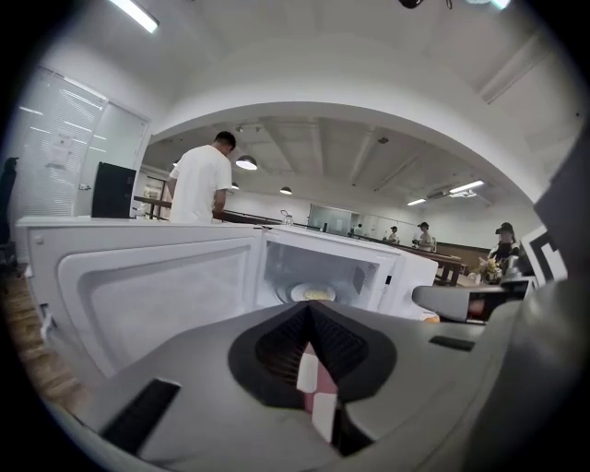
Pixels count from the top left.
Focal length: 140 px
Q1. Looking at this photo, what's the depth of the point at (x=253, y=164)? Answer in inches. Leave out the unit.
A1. 106

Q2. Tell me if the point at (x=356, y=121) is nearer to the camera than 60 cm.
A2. No

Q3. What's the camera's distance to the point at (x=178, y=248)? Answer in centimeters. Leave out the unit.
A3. 13

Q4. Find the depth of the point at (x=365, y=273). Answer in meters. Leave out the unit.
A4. 0.38

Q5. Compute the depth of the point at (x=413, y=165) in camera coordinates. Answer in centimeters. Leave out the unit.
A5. 249

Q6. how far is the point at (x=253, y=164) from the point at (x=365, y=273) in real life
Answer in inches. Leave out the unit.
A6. 120

